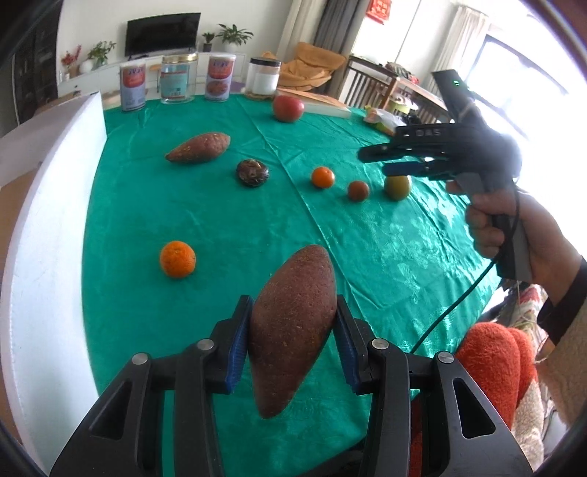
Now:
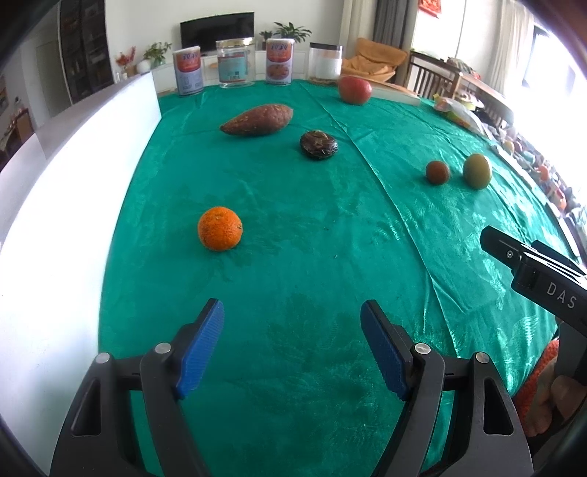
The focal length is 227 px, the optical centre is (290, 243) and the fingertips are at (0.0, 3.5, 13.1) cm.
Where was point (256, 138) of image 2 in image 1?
[197, 165]
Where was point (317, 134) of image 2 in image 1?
[252, 163]
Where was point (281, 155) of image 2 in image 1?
[220, 183]
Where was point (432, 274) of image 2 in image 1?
[350, 281]
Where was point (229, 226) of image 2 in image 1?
[186, 258]
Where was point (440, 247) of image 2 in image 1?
[357, 258]
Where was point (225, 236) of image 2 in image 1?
[185, 266]
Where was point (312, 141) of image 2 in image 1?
[247, 171]
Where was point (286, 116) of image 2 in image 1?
[224, 145]
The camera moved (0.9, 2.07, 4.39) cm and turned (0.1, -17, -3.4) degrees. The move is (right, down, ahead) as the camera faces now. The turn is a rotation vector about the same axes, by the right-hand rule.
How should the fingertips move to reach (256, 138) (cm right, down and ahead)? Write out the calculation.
Same point in image 1: (197, 165)
Lens distortion: significant, but it mostly cancels in the depth
Corrected for the turn = (197, 165) rotated by (-0.1, 17, 3.4) degrees = (273, 168)
Shift in y = 168 - 138 = 30 px
Pixels from centre = 168 - 243 = -75 px
Depth = (focal length * move down - pixels from centre * move ahead) / shift = (227 * 2.07 - (-75) * 4.39) / 30 = (469.89 - (-329.25)) / 30 = 799.14 / 30 = 26.6 cm
Right of the camera ~ -4.3 cm
Down from the camera ~ -13.4 cm
From the fingertips = (right, down, depth) - fingertips = (-4.3, -13.4, 26.6) - (0.0, 3.5, 13.1) = (-4.3, -16.9, 13.5) cm
Is that point where the fingertips would close? no
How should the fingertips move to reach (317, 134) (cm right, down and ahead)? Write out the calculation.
Same point in image 1: (252, 163)
Lens distortion: too large to triangulate
Depth ~ 23.0 cm
Right of the camera ~ 3.0 cm
Down from the camera ~ -12.1 cm
From the fingertips = (right, down, depth) - fingertips = (3.0, -12.1, 23.0) - (0.0, 3.5, 13.1) = (3.0, -15.6, 9.9) cm
Is that point where the fingertips would close? no
